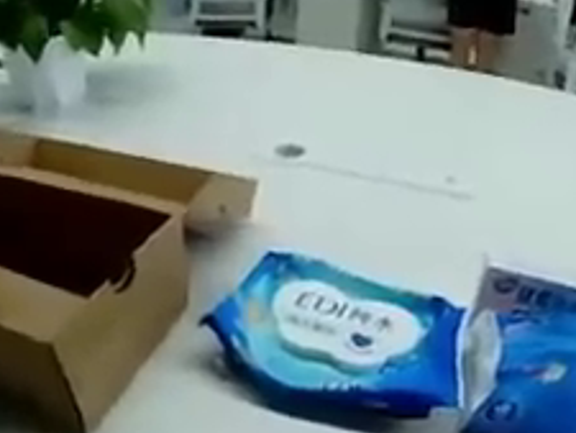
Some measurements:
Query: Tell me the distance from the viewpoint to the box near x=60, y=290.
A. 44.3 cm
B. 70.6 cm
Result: A. 44.3 cm
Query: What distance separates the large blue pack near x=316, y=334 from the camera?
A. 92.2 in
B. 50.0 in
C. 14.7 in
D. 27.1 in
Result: C. 14.7 in
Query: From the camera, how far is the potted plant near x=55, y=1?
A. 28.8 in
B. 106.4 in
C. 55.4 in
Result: A. 28.8 in
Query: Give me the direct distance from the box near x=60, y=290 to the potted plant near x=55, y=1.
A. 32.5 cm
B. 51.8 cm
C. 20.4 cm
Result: B. 51.8 cm
